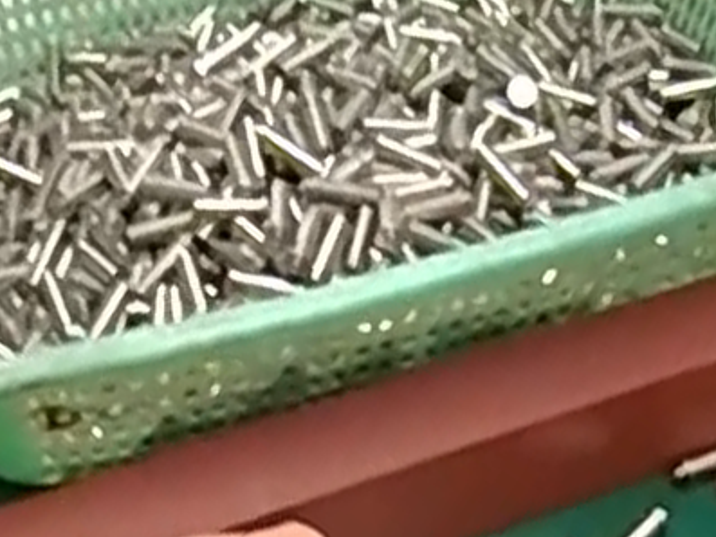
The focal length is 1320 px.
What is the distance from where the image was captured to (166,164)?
0.36 m

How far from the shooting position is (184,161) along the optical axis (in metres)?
0.36

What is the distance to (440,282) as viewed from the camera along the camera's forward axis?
11.44 inches

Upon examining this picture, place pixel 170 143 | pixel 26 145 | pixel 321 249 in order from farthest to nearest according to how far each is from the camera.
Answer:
pixel 26 145
pixel 170 143
pixel 321 249

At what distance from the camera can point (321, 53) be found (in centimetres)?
39.0

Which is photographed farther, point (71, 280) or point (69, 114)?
point (69, 114)

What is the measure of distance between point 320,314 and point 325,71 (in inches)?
4.81

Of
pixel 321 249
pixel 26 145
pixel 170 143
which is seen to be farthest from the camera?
pixel 26 145

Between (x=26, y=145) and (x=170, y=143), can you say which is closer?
(x=170, y=143)

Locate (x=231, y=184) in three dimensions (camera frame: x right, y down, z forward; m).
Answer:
(-0.033, -0.022, 0.344)

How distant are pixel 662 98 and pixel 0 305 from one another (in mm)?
209

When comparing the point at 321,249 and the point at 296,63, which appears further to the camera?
the point at 296,63

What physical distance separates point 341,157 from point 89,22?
0.483 ft

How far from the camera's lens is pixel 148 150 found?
0.37 m

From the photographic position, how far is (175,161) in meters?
0.36

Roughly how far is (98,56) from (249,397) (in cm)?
17.5

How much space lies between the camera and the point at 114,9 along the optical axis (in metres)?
0.46

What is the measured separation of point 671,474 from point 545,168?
9.2cm

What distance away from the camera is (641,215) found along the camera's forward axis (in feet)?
1.00

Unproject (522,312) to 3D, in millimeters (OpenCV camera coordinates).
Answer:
(41, 11, 335)

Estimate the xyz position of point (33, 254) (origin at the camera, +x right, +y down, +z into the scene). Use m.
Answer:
(-0.092, -0.004, 0.373)

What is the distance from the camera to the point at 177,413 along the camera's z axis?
32.0cm

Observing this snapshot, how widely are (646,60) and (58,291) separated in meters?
0.20
